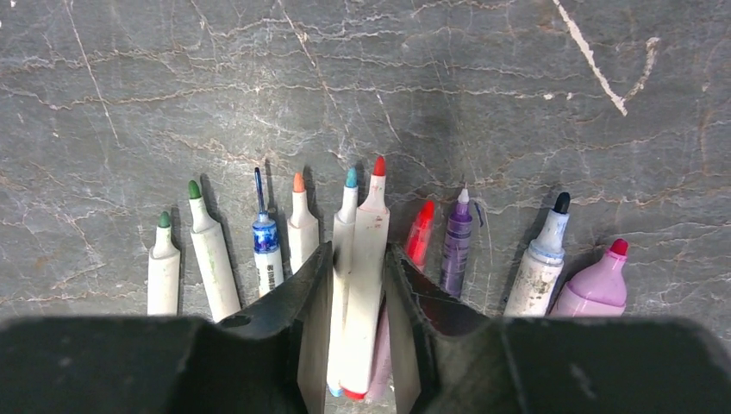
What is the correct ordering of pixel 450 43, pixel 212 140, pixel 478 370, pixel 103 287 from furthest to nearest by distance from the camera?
pixel 103 287 → pixel 212 140 → pixel 450 43 → pixel 478 370

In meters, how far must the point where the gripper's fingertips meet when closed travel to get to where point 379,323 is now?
0.04

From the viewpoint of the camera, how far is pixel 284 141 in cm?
14.5

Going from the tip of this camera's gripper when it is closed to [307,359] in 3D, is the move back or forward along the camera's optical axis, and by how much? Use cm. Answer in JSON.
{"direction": "back", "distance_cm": 7.0}

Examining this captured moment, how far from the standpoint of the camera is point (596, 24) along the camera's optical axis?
0.396 ft

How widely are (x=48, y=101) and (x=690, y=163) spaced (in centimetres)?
24.7

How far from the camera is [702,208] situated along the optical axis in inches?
5.51

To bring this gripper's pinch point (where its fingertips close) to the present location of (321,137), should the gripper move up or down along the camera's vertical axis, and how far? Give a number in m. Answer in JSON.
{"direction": "up", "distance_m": 0.044}

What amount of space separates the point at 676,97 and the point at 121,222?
0.734 feet

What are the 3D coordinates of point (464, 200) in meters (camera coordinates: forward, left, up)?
(0.144, -0.039, 0.003)

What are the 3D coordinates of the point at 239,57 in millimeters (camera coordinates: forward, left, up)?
(135, 45, 55)

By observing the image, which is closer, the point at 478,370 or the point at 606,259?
the point at 478,370

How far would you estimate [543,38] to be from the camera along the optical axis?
0.12 metres

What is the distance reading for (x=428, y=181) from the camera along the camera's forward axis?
14.6 centimetres

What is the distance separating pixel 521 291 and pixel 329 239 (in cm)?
8.1

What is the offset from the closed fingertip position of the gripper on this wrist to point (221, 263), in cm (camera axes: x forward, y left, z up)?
(1.1, 6.0, -0.7)

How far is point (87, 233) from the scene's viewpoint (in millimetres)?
170

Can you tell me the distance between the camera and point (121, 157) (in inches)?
6.06

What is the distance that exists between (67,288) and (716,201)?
0.29 m

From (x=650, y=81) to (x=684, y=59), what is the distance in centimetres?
1.1

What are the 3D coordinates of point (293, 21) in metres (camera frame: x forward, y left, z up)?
(0.129, 0.024, 0.065)

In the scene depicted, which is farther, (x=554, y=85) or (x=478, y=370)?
(x=554, y=85)

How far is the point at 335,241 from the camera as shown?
0.472 ft

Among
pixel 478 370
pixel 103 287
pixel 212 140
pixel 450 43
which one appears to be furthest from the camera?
pixel 103 287

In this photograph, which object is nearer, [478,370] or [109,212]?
[478,370]

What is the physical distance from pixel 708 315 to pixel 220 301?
0.687 ft

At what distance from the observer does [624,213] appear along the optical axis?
0.470 feet
